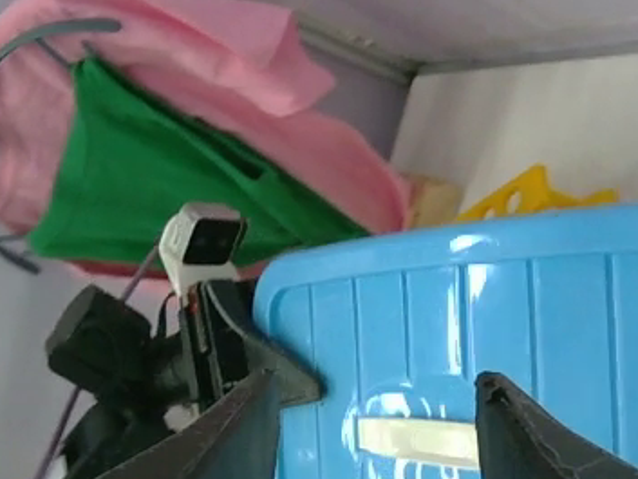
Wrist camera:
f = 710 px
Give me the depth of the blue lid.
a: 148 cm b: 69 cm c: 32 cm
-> c: 32 cm
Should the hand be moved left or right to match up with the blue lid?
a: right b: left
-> a: right
